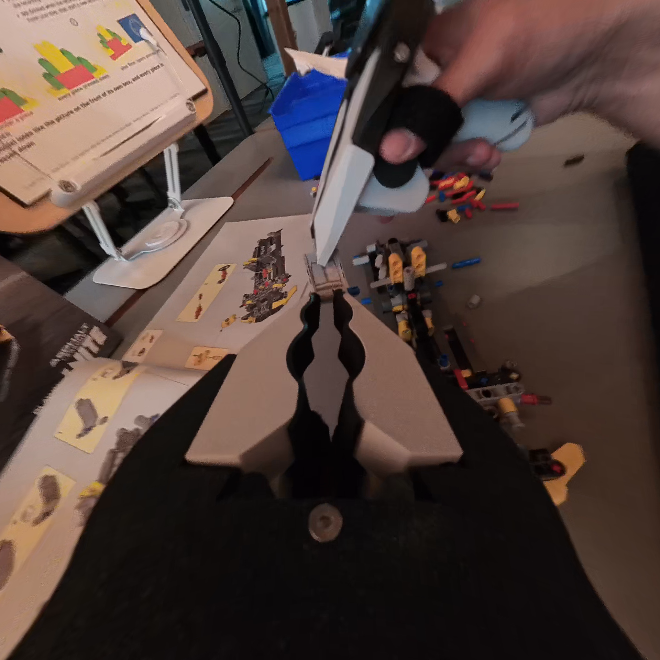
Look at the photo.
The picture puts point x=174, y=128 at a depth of three hundred fifty-one millimetres.
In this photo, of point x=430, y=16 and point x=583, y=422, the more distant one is point x=583, y=422.
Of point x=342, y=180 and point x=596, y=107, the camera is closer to point x=342, y=180.
